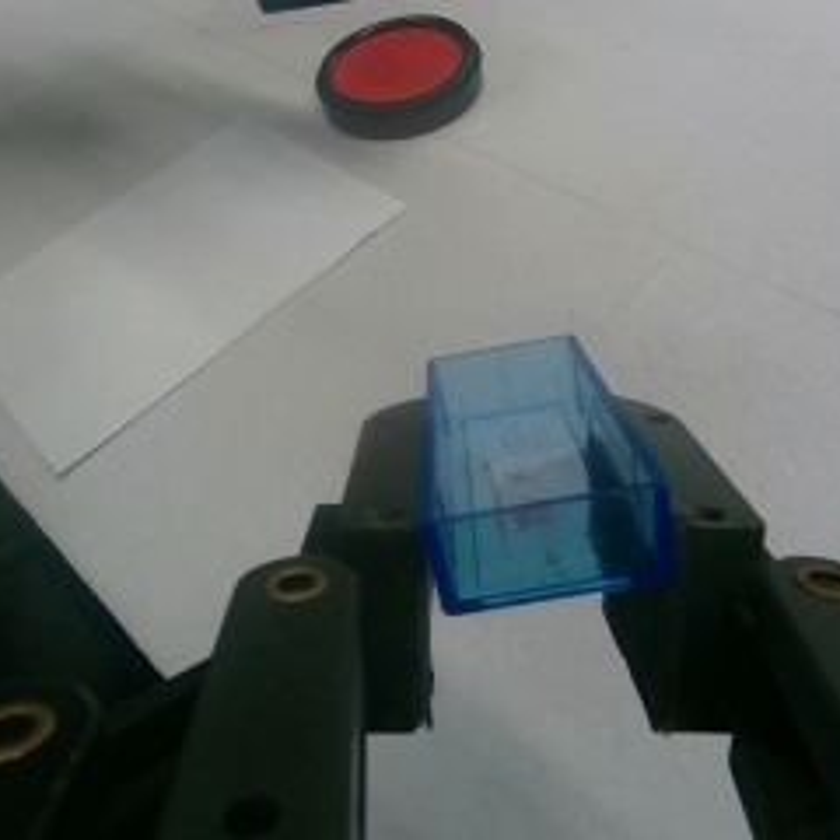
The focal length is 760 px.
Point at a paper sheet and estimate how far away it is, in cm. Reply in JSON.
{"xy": [110, 316], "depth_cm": 26.9}
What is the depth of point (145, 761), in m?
0.06
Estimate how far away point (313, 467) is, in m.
0.22
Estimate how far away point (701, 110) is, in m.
0.29
